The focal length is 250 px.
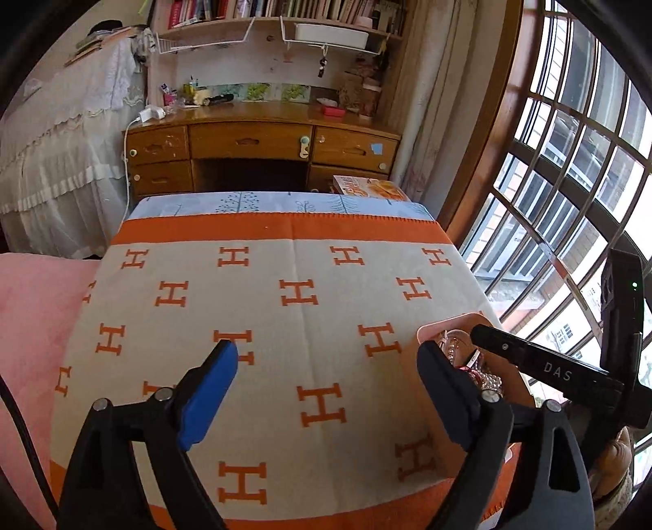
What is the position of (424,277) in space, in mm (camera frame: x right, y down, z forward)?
(163, 2, 387)

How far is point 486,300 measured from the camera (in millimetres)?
372

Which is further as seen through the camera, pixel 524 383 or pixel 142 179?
pixel 142 179

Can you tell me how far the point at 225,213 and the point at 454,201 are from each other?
76.6 centimetres

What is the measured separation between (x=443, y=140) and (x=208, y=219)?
888mm

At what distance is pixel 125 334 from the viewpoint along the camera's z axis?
0.237 meters

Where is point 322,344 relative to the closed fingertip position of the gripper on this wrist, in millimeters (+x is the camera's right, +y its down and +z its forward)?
(-2, 44, 151)

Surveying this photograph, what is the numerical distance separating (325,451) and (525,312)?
6.385ft

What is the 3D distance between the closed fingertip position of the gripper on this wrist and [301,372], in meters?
0.144

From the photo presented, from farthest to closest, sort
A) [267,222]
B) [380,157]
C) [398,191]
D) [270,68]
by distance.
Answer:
[270,68], [380,157], [398,191], [267,222]

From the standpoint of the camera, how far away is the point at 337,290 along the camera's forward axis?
343mm

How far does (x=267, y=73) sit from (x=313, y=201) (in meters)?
1.111

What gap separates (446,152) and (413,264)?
68.4cm

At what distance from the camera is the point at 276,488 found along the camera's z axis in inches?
6.50

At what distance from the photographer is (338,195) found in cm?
53.3

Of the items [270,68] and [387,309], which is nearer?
[387,309]

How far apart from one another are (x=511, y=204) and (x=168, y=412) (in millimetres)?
885

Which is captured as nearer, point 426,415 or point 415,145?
point 426,415

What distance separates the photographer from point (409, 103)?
2.462 feet

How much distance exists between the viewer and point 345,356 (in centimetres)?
27.6

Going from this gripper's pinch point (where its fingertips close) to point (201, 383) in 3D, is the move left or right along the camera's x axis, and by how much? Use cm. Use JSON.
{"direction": "left", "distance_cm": 4.5}

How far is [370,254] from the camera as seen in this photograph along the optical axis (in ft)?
1.327

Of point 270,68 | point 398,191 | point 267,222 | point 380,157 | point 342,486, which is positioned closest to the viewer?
point 342,486

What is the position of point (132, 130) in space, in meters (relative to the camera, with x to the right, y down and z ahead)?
(-0.791, -0.603, 0.671)

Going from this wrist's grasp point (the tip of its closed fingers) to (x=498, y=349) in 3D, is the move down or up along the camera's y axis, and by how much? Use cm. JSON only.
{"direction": "down", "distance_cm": 2.3}

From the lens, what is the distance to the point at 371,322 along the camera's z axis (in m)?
0.313

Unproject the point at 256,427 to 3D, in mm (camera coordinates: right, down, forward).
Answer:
(-66, 147, 205)
